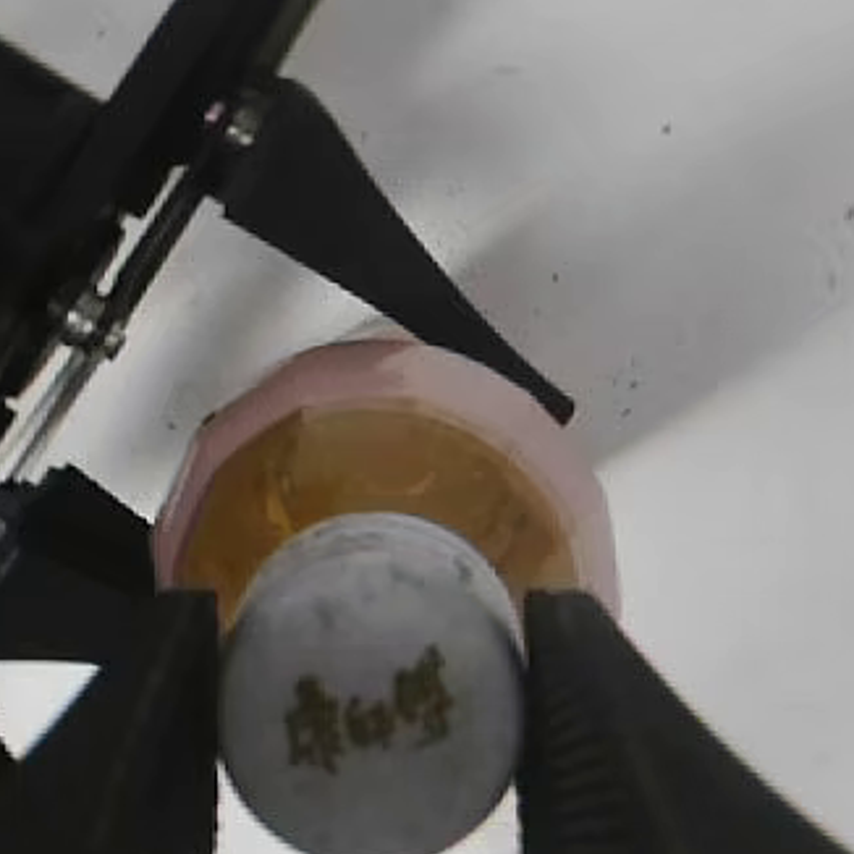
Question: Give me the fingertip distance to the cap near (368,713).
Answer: 1.2 centimeters from the fingertips.

